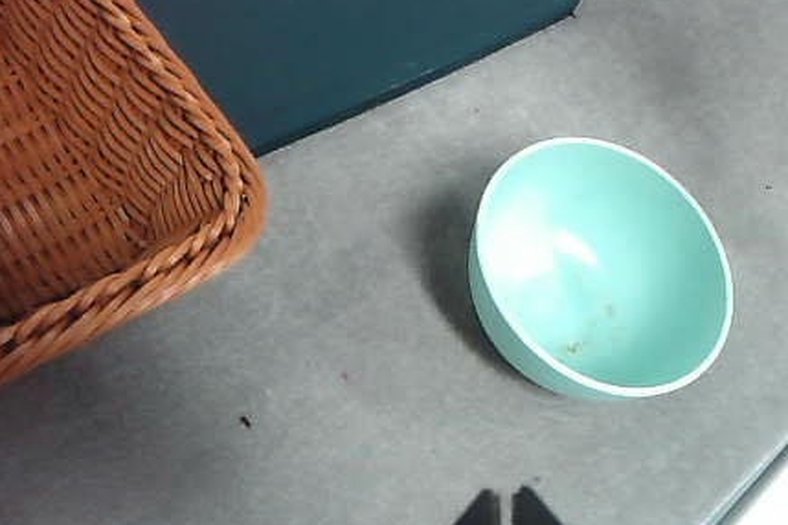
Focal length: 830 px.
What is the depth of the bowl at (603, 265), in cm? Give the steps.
Real size ≈ 11.7 cm
Edge pixels: (469, 268), (728, 268)
Apparent size = 728 - 469 = 259 px
Distance from the camera = focal length × real size / apparent size = 830 × 11.7 / 259 = 37.5 cm
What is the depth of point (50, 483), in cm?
28.8
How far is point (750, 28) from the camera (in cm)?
53.9
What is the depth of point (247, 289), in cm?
34.1
